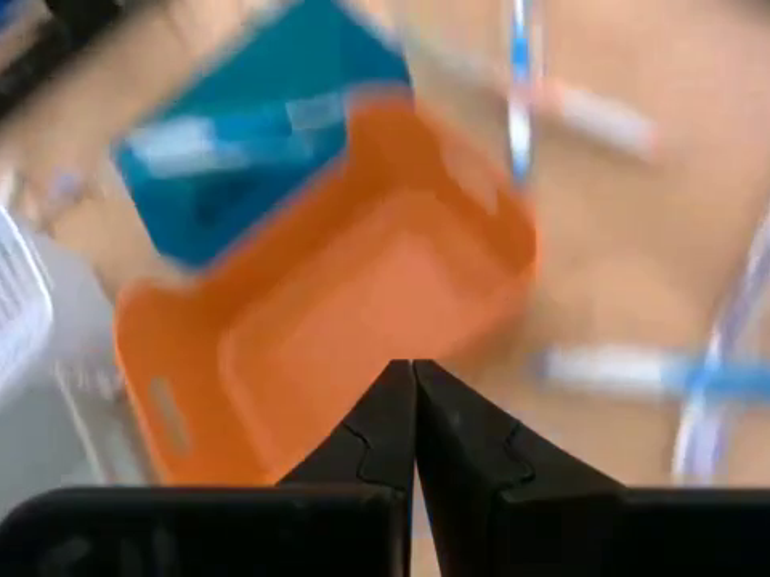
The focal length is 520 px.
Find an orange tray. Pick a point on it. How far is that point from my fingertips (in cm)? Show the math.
Where the fingertips would meet: at (408, 381), depth ≈ 10.9 cm
Orange tray: at (382, 271), depth ≈ 32.3 cm
Forward = object depth - fingertip depth = 32.3 - 10.9 = 21.4 cm
Right of the fingertips ≈ 0.5 cm
Down from the fingertips ≈ -3.2 cm
Total distance = sqrt(forward^2 + right^2 + down^2) = sqrt(21.4^2 + 0.5^2 + (-3.2)^2) = 21.6 cm
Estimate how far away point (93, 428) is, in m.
0.270
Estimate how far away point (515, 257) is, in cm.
26.4
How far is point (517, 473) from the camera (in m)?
0.060
